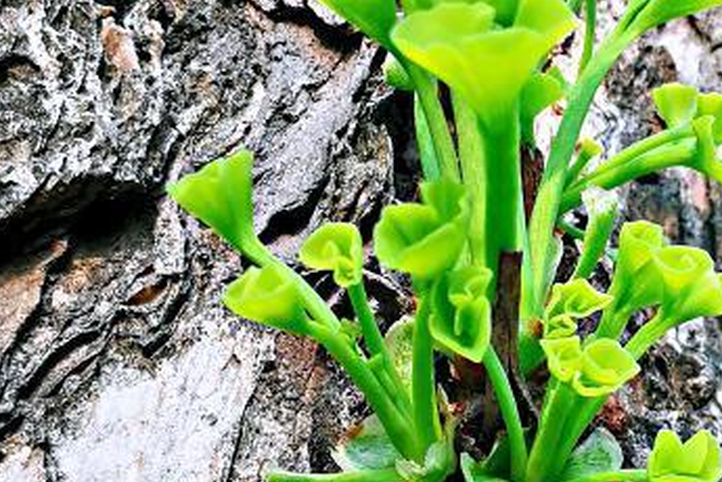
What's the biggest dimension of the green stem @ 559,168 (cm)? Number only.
3.7
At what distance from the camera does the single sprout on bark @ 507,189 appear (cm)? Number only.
22.2
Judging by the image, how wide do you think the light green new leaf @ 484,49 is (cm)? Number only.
1.6
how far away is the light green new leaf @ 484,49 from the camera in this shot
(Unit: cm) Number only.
19.8
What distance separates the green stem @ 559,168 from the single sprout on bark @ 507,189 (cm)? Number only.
1.4
